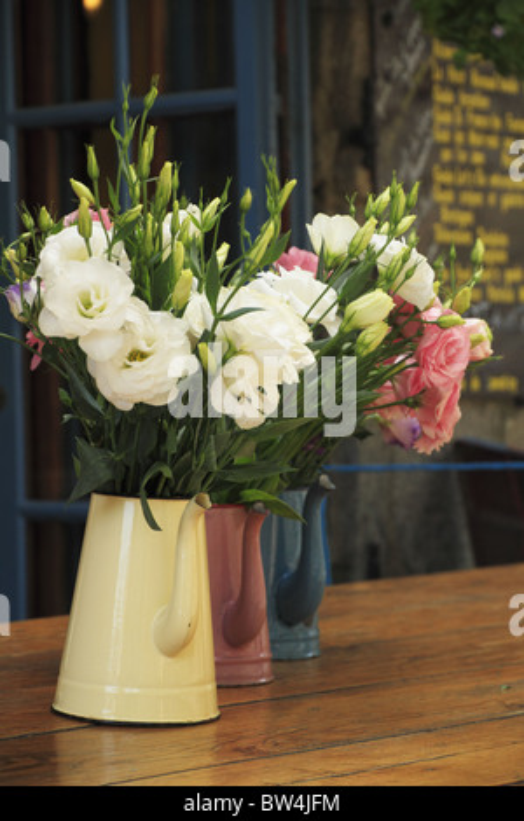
**Question:** Measured from the camera, is the blue ceramic jug near (296, 573) farther than the yellow enamel jug near (140, 617)?
[a] Yes
[b] No
**Answer:** [a] Yes

**Question:** What's the camera's distance to the point at (172, 264)?
[a] 1.8 m
[b] 7.1 m
[c] 0.9 m
[d] 3.6 m
**Answer:** [a] 1.8 m

**Question:** Can you tell how far the pink flower near (430, 406) is from the camera?
[a] 1.1 m
[b] 2.1 m
**Answer:** [b] 2.1 m

